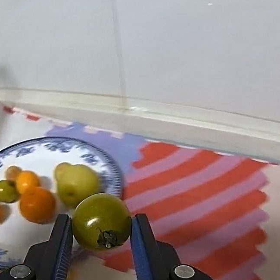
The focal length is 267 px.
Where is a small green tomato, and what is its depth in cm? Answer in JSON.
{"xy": [101, 225], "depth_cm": 11.3}
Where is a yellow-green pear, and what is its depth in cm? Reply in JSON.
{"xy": [76, 183], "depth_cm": 27.7}
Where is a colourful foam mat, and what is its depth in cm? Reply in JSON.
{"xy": [226, 198], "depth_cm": 28.0}
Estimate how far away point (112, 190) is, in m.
0.302
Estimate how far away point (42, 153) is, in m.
0.382
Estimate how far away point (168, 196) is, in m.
0.298
